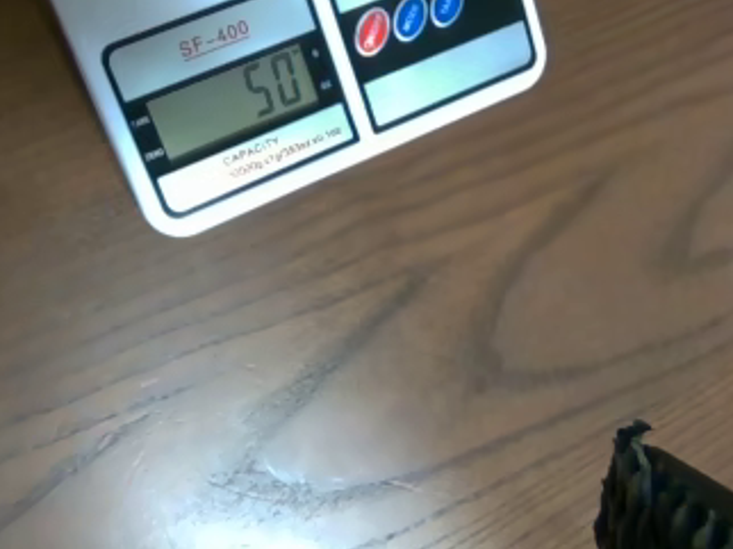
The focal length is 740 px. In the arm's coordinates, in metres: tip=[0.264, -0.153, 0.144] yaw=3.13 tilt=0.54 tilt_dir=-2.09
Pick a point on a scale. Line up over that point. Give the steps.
Scale: pixel (299, 19)
Going straight down, the gripper lands at: (160, 334)
Offset right in the image ≈ 0.039 m
Offset up in the image ≈ 0.099 m
Image right, in the arm's axes = (cos(yaw), sin(yaw)) = (cos(3.13), sin(3.13)) = (-1.000, 0.012)
Image up, in the arm's axes = (-sin(yaw), cos(yaw)) = (-0.012, -1.000)
Move = offset right × image right + offset up × image up = 0.039 × (-1.000, 0.012) + 0.099 × (-0.012, -1.000) = (-0.040, -0.099) m
New position = tip + move = (0.264, -0.153) + (-0.040, -0.099) = (0.224, -0.252) m
Distance to move = √((-0.040)² + (-0.099)²) = 0.107 m
Lined up before moving (within 0.02 m)? 0.107 ≥ 0.02, so no
